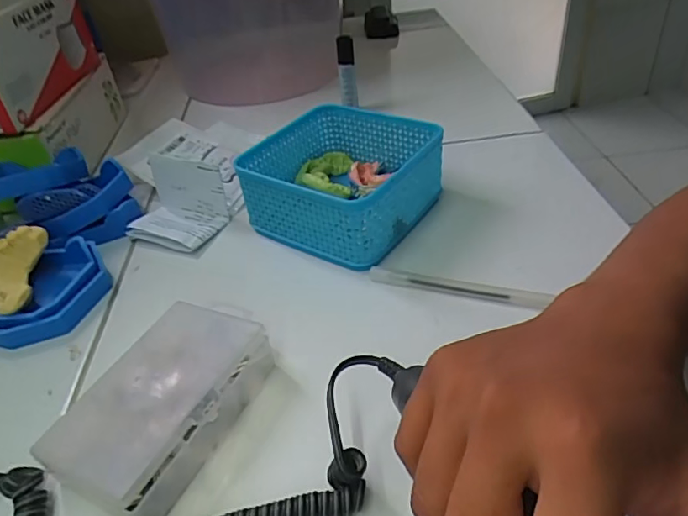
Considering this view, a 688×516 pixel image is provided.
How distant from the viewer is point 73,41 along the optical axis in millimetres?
529

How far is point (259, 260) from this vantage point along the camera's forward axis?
420mm

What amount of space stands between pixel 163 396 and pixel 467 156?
35.6 cm

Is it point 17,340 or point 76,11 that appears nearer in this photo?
point 17,340

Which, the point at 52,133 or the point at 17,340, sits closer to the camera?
the point at 17,340

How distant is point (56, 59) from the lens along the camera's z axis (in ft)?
1.650

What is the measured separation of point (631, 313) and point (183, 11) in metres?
0.772

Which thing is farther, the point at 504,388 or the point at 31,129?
the point at 31,129

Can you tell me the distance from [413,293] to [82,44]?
1.476 ft

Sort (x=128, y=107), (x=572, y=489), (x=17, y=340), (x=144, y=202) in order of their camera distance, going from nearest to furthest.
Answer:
(x=572, y=489), (x=17, y=340), (x=144, y=202), (x=128, y=107)

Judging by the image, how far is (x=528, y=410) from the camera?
16.1 cm

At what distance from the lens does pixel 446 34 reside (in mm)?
833

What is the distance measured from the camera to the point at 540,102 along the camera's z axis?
84.67 inches

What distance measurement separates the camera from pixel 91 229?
17.27 inches

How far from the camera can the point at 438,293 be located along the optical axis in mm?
357

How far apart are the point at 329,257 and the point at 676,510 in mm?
272

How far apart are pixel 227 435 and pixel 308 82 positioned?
604mm

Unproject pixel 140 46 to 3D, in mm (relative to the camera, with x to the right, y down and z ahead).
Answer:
(-328, -342, 833)

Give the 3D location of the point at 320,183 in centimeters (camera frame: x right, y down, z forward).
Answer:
(-2.0, -6.3, 43.6)

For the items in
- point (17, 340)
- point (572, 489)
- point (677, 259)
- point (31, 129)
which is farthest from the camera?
point (31, 129)

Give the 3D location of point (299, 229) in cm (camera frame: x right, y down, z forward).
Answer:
(-3.4, -2.2, 39.6)

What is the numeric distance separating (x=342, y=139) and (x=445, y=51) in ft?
1.633

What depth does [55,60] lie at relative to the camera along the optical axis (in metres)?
0.502
